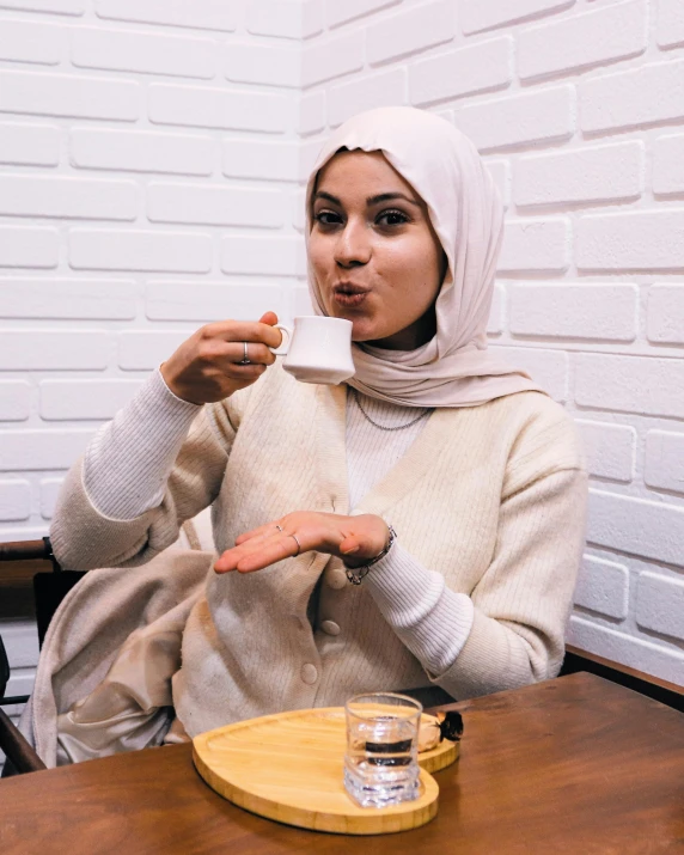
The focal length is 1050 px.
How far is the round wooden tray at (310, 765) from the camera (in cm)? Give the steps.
Opposite edges: (192, 741), (437, 811)
Actual size ≈ 22.8 cm
Apparent size = √((437 - 192)² + (811 - 741)²) = 255 px
Depth = focal length · actual size / apparent size = 1050 · 22.8 / 255 = 93.9 cm
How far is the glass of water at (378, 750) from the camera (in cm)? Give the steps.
Opposite edges: (382, 692), (382, 807)
Actual size ≈ 9.7 cm
Apparent size = 807 - 692 = 115 px
Depth = focal length · actual size / apparent size = 1050 · 9.7 / 115 = 88.6 cm
